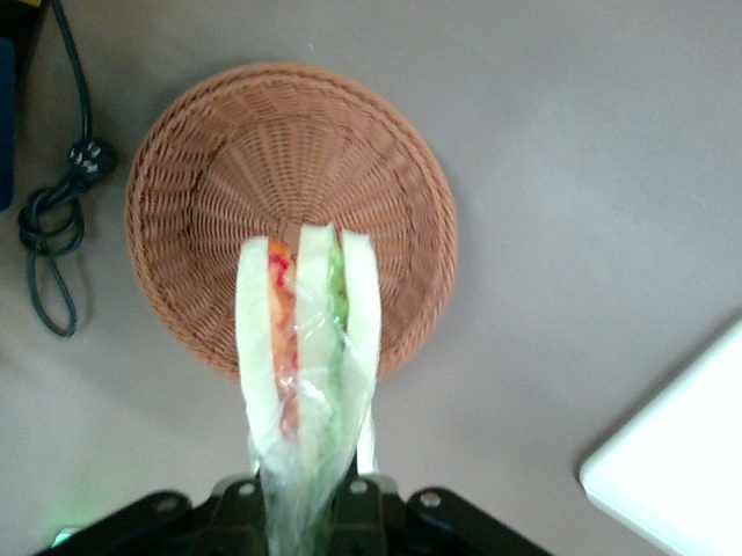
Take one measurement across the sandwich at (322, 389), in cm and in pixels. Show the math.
Actual size ≈ 4.6 cm
Endpoints: (241, 389), (373, 389)
Size in pixels = 373 - 241 = 132 px
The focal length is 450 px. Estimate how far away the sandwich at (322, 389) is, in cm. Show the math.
Distance from the camera = focal length × actual size / size in pixels = 450 × 4.6 / 132 = 15.7 cm
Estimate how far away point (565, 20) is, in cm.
36.4
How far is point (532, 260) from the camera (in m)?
0.43
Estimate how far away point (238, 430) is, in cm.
51.8
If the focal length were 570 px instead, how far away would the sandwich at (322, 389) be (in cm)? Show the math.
Distance from the camera = focal length × actual size / size in pixels = 570 × 4.6 / 132 = 19.9 cm
